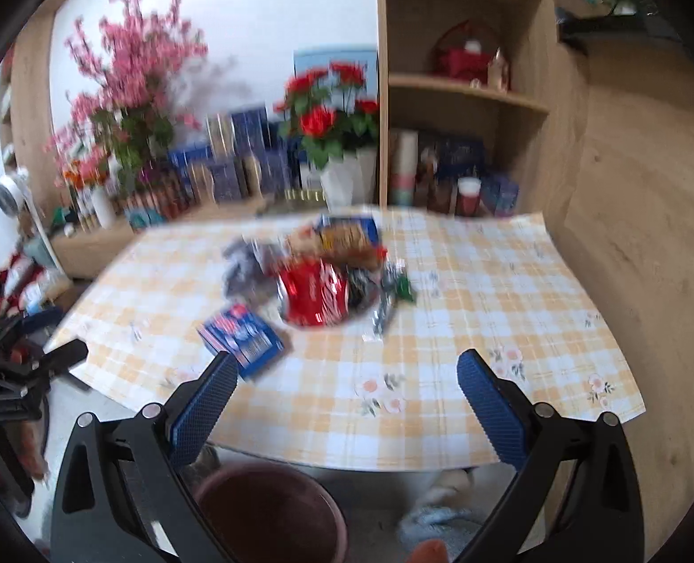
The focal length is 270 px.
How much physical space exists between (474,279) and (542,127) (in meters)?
0.46

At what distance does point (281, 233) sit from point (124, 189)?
38.16 inches

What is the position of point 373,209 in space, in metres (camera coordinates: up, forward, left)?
(0.185, 0.680, -0.067)

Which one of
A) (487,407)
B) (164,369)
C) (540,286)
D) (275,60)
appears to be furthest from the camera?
(275,60)

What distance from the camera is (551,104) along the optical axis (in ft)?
1.36

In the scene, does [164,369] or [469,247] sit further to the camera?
[469,247]

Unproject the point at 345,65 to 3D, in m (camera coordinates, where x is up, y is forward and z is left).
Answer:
(0.491, 0.481, 0.003)

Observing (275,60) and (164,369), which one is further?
(275,60)

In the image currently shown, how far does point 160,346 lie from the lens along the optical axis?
0.37 m

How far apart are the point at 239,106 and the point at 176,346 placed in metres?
0.93

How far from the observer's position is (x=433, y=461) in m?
0.24

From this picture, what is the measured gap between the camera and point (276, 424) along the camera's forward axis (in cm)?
28.5

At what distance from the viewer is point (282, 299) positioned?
1.166 feet

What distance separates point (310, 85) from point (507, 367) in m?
0.66

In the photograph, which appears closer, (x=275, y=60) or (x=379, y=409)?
(x=379, y=409)

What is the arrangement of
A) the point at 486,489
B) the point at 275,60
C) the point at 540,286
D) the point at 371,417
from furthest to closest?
1. the point at 275,60
2. the point at 486,489
3. the point at 540,286
4. the point at 371,417

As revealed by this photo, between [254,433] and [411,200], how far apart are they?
65.2cm

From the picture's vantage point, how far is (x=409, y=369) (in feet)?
1.12

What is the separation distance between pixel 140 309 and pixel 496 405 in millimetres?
593

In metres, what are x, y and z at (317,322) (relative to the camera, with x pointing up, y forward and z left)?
(-0.061, 0.399, 0.043)

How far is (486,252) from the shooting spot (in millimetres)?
552

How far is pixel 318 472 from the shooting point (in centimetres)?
62.5

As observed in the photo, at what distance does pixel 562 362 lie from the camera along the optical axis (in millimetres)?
313
